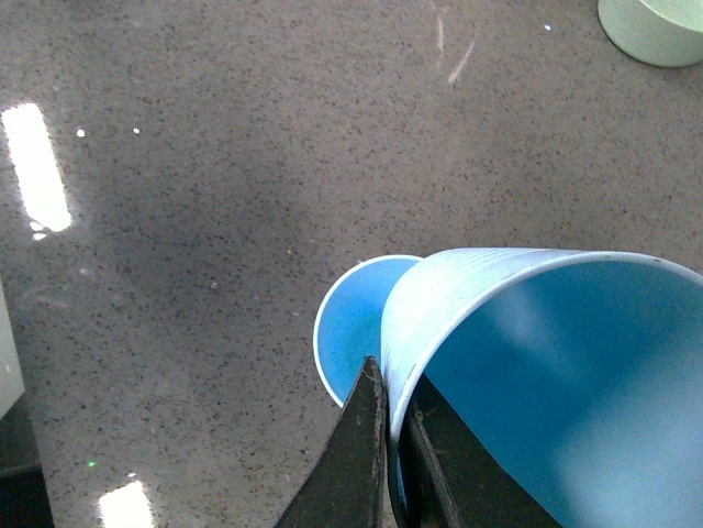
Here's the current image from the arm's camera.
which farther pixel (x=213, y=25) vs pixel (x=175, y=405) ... Pixel (x=213, y=25).
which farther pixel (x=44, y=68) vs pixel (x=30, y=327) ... Pixel (x=44, y=68).
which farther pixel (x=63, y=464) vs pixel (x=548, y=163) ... Pixel (x=548, y=163).
